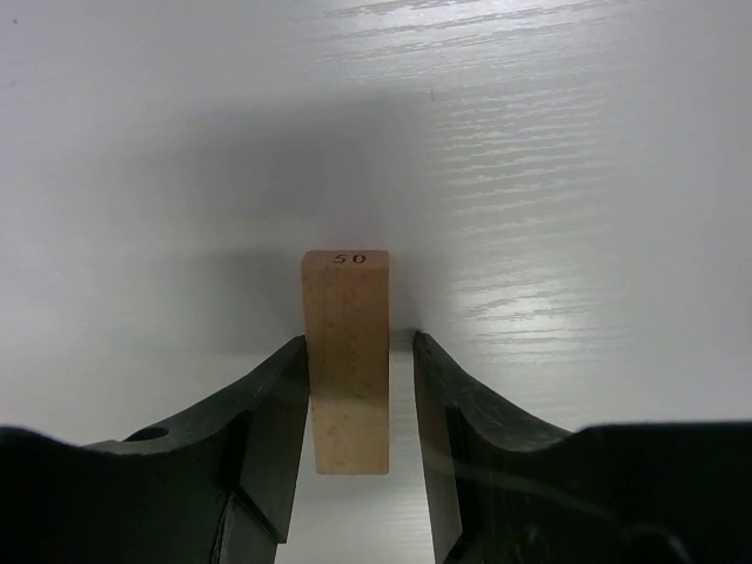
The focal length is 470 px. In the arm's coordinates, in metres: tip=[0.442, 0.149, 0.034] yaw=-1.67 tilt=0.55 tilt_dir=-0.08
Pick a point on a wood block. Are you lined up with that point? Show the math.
Wood block: at (346, 282)
Going straight down, the gripper lands at: (362, 345)
Error right in the image ≈ -0.003 m
Error up in the image ≈ 0.025 m
Image right, in the arm's axes = (cos(yaw), sin(yaw)) = (cos(-1.67), sin(-1.67)) = (-0.099, -0.995)
Image up, in the arm's axes = (-sin(yaw), cos(yaw)) = (0.995, -0.099)
Move = error right · image right + error up · image up = -0.003 · (-0.099, -0.995) + 0.025 · (0.995, -0.099) = (0.025, 0.001) m
Goal = tip + move = (0.442, 0.149) + (0.025, 0.001) = (0.467, 0.150) m
Length of the move = √(0.025² + 0.001²) = 0.025 m
Lined up (within 0.02 m)? 0.025 ≥ 0.02, so no
